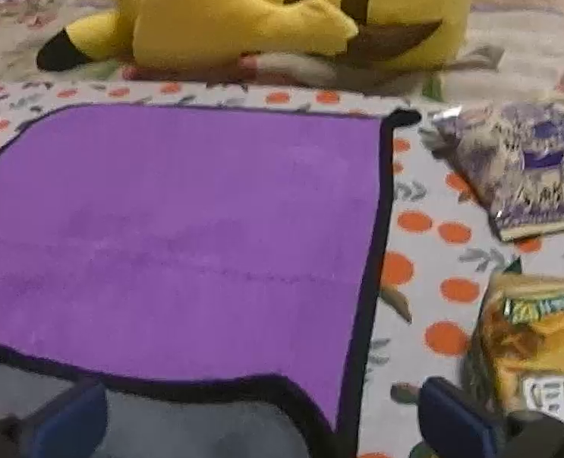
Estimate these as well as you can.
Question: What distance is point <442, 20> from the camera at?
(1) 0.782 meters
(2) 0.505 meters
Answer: 2

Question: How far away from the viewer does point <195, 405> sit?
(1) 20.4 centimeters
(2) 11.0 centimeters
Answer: 1

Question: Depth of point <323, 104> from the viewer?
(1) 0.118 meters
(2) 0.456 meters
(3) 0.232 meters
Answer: 2

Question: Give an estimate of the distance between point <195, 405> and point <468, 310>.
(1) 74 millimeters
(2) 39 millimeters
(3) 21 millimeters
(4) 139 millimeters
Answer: 4

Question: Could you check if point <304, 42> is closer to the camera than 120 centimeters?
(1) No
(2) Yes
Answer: 2

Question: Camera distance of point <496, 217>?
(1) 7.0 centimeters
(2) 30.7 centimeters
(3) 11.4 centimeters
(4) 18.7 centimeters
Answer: 2

